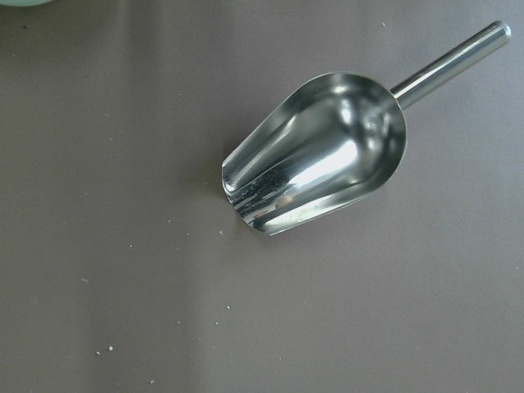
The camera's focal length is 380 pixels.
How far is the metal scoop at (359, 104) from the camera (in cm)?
29.0
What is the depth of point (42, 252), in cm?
31.0
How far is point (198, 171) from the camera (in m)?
0.32
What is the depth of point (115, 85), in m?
0.31
